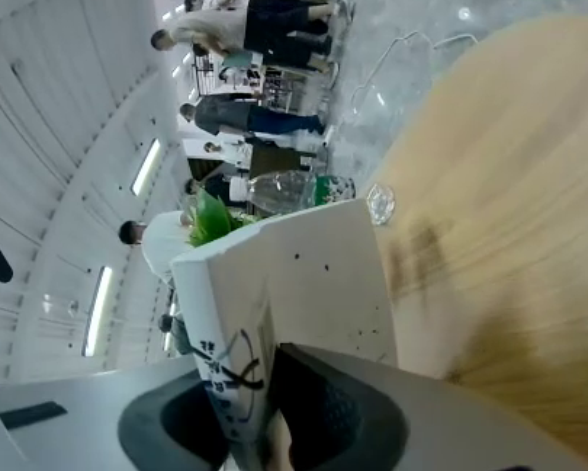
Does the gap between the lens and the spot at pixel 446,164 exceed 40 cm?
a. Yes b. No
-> b
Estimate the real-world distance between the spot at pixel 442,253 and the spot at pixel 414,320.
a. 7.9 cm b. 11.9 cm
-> a
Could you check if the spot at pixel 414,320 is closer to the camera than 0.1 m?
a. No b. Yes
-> a
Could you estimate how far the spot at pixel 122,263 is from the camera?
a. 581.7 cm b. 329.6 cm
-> b
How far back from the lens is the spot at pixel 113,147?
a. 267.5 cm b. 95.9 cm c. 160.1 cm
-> a
